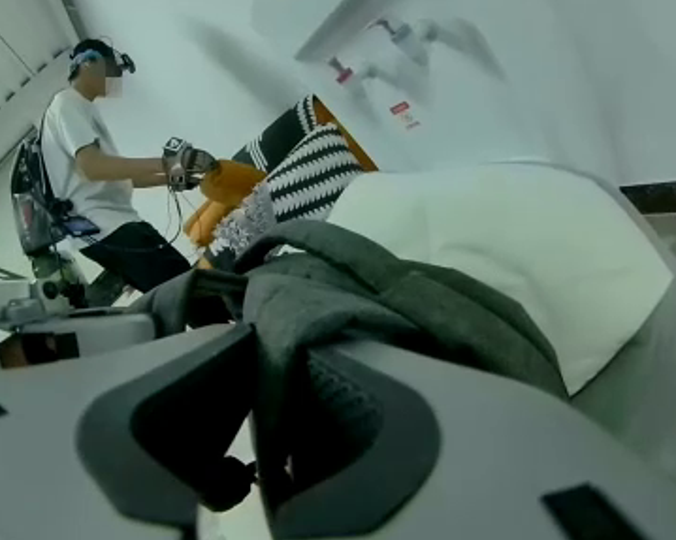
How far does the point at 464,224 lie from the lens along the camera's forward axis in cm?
29.5

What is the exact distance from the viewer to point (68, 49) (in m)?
1.542

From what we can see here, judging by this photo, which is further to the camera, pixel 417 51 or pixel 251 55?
pixel 251 55

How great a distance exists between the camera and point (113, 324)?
0.531 ft

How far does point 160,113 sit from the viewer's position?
205.1 cm

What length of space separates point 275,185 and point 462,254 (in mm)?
584

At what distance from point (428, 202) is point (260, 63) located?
946mm

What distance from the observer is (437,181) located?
324 millimetres

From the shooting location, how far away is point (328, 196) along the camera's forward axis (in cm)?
79.0

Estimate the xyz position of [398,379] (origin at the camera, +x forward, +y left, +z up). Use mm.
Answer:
(84, -17, -31)

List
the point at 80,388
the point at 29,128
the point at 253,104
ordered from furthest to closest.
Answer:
the point at 29,128 > the point at 253,104 > the point at 80,388

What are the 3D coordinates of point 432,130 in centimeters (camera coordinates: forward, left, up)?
(38.0, -14.6, 19.2)

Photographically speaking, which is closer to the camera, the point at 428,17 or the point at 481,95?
the point at 428,17

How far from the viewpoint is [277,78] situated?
0.884m

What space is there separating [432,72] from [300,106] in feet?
2.368

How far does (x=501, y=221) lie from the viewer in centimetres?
26.1

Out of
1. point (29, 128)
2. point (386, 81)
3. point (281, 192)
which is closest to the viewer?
point (386, 81)

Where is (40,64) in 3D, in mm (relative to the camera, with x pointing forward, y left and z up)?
(1361, 3112, 1978)

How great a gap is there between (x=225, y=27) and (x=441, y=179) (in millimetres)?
1049

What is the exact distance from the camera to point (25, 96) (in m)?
1.454

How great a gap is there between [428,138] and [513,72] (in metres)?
0.170

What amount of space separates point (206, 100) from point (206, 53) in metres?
0.447

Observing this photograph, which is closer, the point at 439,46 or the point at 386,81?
the point at 439,46
